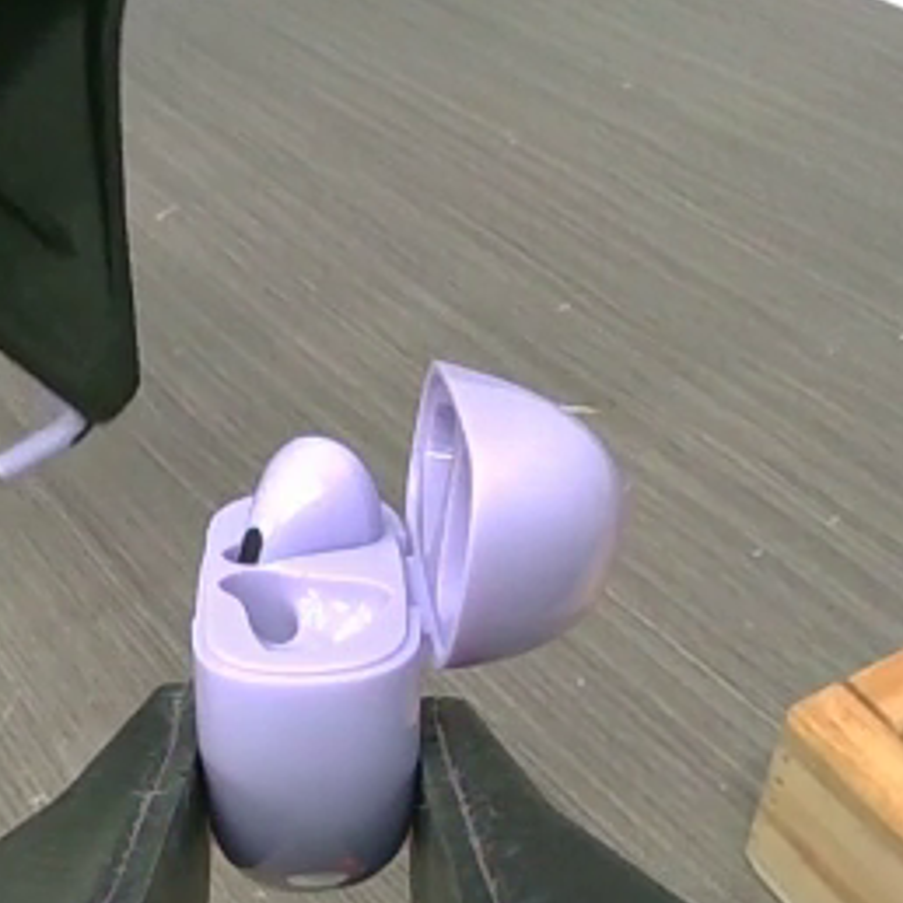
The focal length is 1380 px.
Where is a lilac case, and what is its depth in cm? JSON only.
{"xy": [316, 645], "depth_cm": 11.7}
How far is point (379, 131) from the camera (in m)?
0.568
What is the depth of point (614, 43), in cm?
61.9
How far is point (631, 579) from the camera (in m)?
0.372
